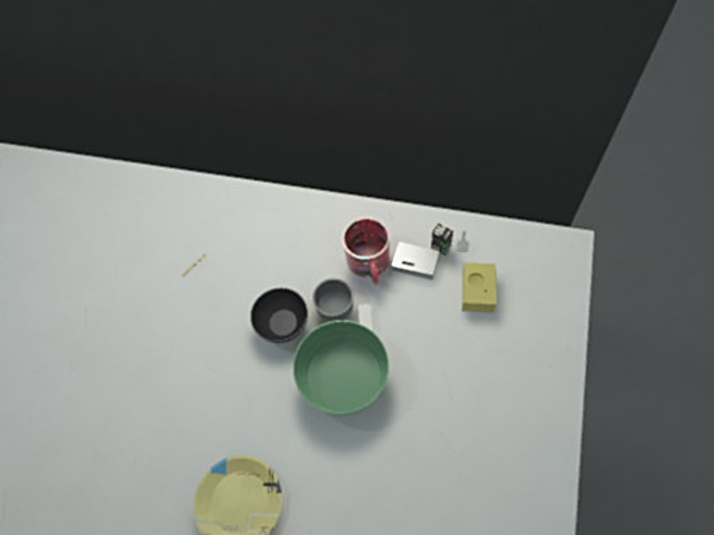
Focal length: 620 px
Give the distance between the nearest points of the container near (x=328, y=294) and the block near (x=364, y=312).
~9 mm
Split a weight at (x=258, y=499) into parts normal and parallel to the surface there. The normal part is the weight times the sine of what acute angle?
~90°
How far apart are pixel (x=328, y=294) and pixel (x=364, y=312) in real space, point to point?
~76 mm
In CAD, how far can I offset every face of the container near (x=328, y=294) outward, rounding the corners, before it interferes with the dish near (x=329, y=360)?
~18 mm
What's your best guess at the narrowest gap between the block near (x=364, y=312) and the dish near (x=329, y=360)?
~8 mm
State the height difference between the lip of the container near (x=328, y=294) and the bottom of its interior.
~35 mm
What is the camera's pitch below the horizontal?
~63°
